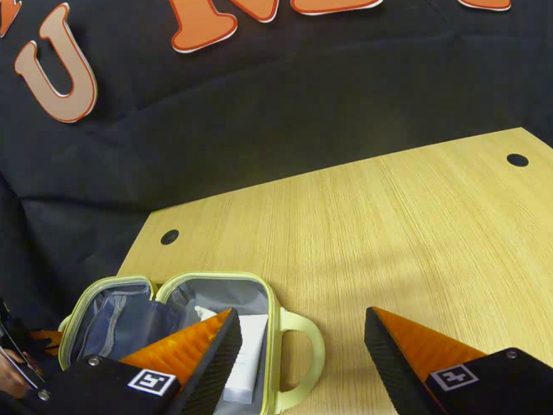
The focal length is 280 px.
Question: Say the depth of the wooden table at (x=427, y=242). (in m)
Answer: 0.371

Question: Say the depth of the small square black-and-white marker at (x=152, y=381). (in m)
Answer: 0.068

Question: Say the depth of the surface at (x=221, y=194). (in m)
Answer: 0.659

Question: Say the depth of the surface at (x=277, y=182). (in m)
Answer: 0.629

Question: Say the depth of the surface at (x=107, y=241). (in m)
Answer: 0.710

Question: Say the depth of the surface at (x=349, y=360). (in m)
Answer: 0.278

